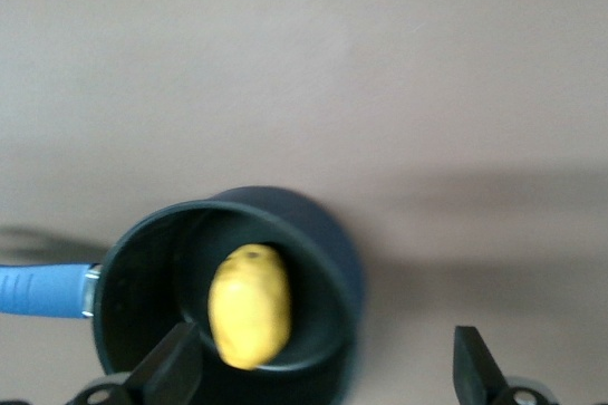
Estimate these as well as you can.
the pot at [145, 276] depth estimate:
30.0 centimeters
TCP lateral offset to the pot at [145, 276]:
13.8 centimeters to the left
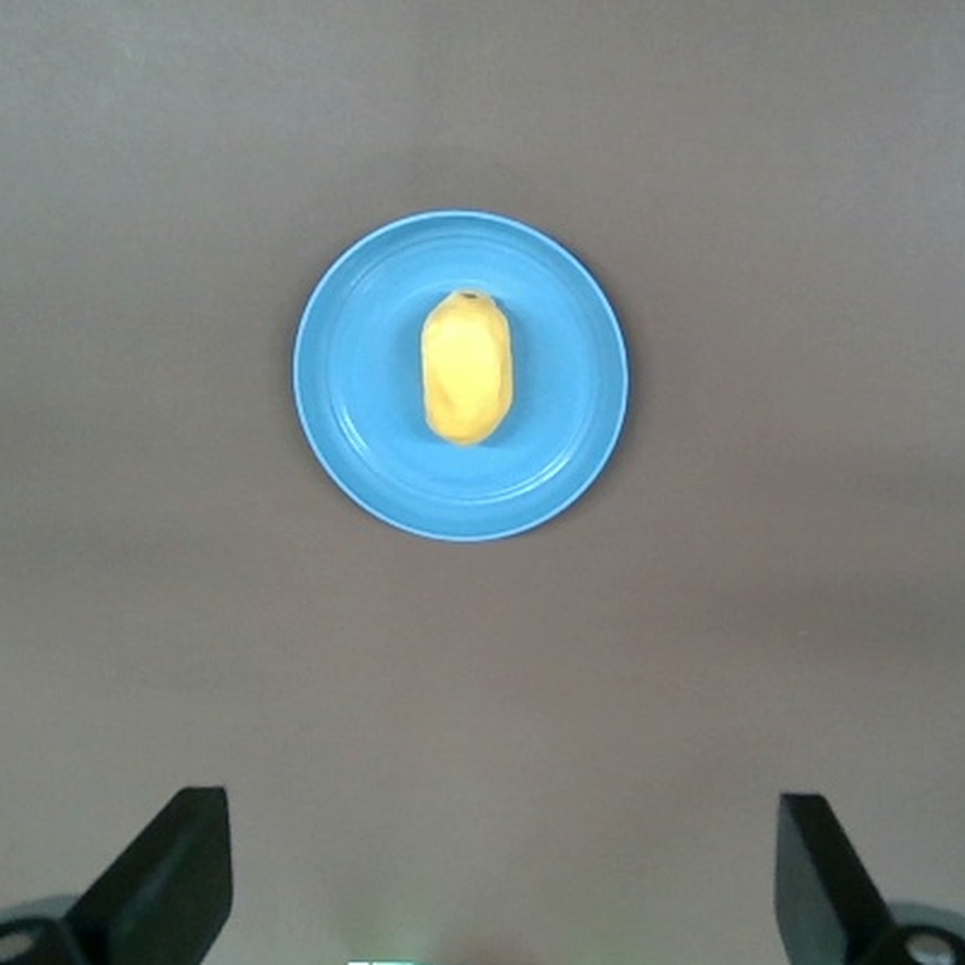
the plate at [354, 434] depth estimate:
57.3 centimeters
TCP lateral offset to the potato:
4.3 centimeters to the left
